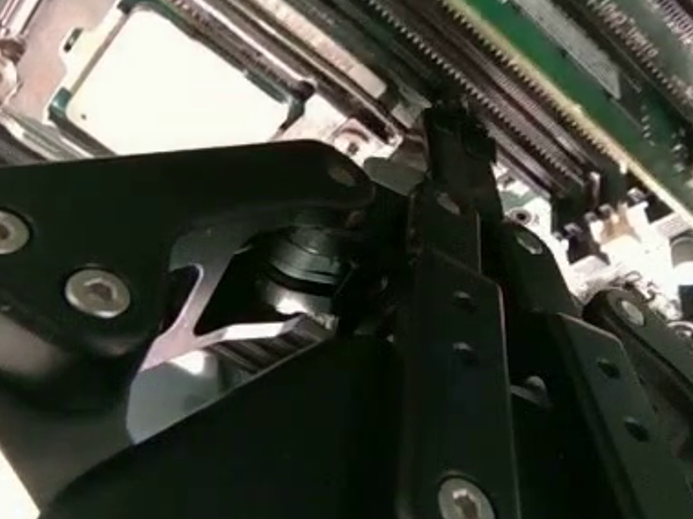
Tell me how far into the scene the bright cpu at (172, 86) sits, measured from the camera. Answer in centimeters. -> The depth is 15.6 cm.
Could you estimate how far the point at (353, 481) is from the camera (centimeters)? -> Its depth is about 7.2 cm.
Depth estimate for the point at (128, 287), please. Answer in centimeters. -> 7.6 cm.
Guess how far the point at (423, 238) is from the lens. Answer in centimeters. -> The depth is 10.6 cm.
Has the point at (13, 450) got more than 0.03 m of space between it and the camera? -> Yep
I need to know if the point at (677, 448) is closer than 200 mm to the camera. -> Yep
